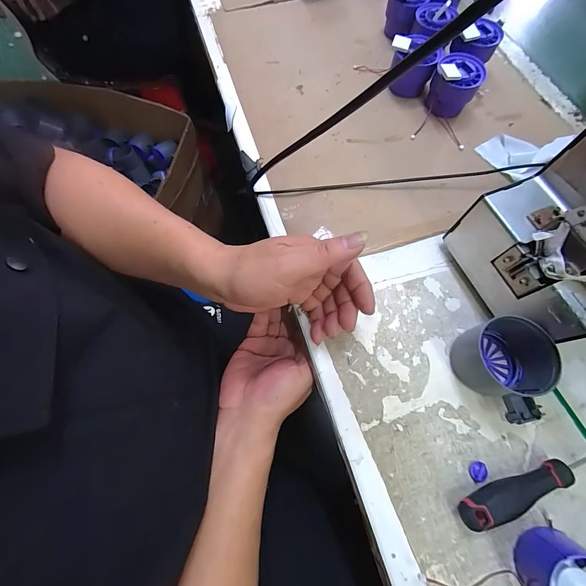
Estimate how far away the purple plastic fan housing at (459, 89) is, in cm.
38.0
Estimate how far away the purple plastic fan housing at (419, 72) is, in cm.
39.0
